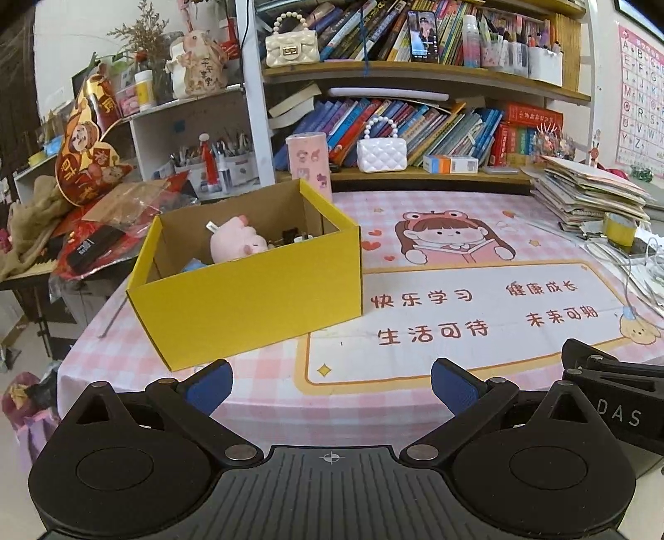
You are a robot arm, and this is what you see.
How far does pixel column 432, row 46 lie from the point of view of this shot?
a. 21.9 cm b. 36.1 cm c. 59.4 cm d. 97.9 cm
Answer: c. 59.4 cm
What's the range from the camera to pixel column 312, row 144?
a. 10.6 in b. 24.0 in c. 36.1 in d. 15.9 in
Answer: b. 24.0 in
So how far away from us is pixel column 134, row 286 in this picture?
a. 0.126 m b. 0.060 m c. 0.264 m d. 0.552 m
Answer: c. 0.264 m
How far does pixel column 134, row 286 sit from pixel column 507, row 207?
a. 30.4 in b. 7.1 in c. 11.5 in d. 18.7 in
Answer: a. 30.4 in
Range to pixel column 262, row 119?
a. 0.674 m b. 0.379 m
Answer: a. 0.674 m
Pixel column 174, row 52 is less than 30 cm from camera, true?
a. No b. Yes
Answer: a. No
